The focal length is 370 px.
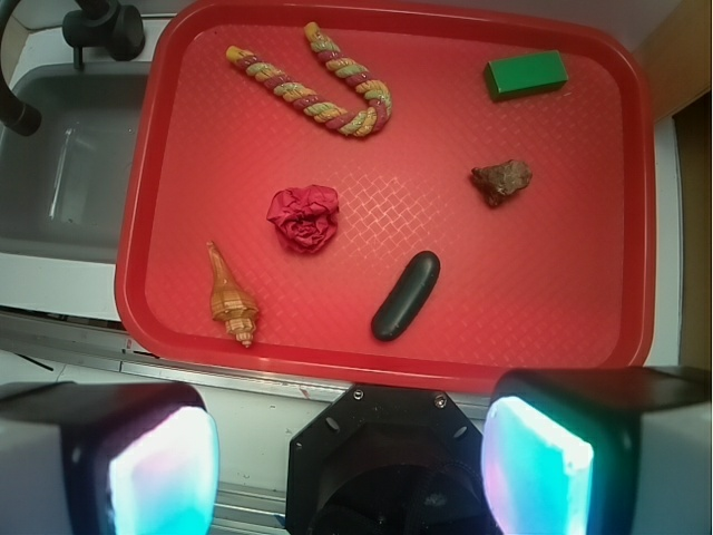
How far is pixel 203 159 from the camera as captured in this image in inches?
11.94

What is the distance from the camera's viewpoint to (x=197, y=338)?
0.291 meters

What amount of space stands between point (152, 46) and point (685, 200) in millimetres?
503

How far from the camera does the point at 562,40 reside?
29.1cm

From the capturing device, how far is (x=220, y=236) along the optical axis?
0.975ft

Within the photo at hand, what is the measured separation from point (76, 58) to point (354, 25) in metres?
0.272

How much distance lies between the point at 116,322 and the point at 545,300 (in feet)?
1.169

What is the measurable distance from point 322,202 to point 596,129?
0.238 m

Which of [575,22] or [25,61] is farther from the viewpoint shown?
[25,61]

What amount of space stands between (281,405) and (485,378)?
15.8 cm

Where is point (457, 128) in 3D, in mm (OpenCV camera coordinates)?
(97, -118, 296)

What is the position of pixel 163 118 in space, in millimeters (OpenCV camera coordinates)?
(-149, -130, 303)

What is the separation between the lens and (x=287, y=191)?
0.278 m

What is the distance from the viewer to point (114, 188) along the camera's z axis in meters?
0.328

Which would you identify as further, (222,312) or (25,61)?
(25,61)

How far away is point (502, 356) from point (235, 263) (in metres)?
0.222

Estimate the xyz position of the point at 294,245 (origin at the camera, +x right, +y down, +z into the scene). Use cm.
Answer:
(-3.4, -2.1, 28.5)

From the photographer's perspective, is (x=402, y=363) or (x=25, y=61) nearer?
(x=402, y=363)

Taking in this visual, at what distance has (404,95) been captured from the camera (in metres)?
0.301

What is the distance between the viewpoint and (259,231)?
0.971 ft

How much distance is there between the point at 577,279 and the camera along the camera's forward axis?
0.283 metres
